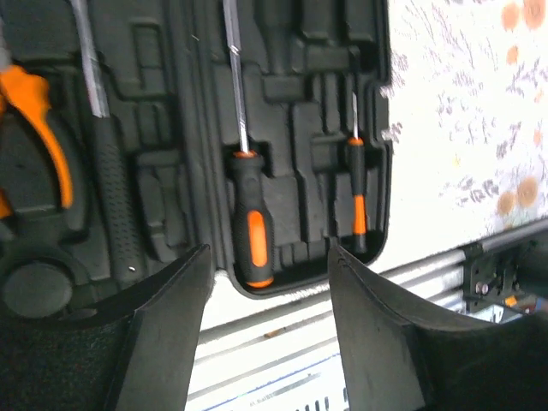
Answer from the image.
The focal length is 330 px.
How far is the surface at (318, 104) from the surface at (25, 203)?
About 19.8 cm.
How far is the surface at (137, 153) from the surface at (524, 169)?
About 42.8 cm.
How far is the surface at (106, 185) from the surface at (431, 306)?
About 18.7 cm.
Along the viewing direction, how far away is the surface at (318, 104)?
The surface at (318, 104) sits about 24.6 cm away.
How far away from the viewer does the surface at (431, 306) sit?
I'd say 8.2 cm.
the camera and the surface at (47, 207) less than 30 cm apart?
yep
